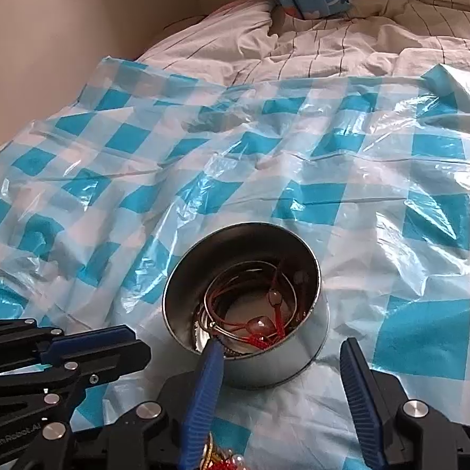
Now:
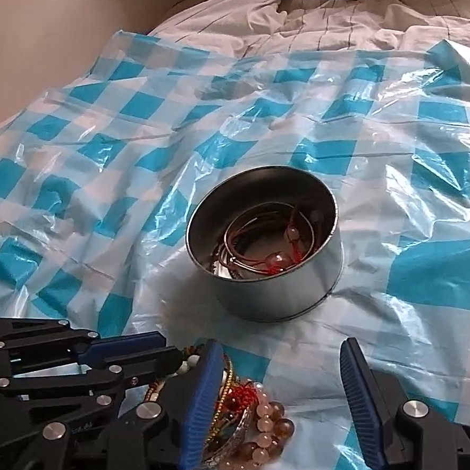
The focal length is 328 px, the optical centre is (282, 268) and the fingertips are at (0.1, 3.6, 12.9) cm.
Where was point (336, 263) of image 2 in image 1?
[321, 327]
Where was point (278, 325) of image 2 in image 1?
[259, 394]
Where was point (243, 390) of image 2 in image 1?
[222, 466]
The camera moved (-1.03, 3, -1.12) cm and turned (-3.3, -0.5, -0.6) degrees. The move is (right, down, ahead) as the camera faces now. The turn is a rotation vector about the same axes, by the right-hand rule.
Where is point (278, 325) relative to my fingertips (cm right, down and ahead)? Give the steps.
Same point in image 1: (259, 394)
Lens distortion: too large to triangulate
Depth by eye ≈ 20.5 cm
Right of the camera = (x − centre x) × depth ÷ focal length = (278 − 282) × 20.5 ÷ 328 = -0.2 cm
Down from the camera = (y − centre y) × depth ÷ focal length = (325 − 268) × 20.5 ÷ 328 = 3.6 cm
From the fingertips = (right, down, depth) − fingertips = (-0.2, 3.6, 20.5) − (0.1, 3.6, 12.9) = (-0.3, 0.0, 7.6) cm
Between the fingers? no
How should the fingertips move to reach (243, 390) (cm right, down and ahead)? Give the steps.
Same point in image 1: (222, 466)
Lens distortion: too large to triangulate
Depth by eye ≈ 16.6 cm
Right of the camera ≈ -2.1 cm
Down from the camera ≈ 6.5 cm
From the fingertips = (right, down, depth) − fingertips = (-2.1, 6.5, 16.6) − (0.1, 3.6, 12.9) = (-2.2, 2.9, 3.7) cm
Between the fingers? no
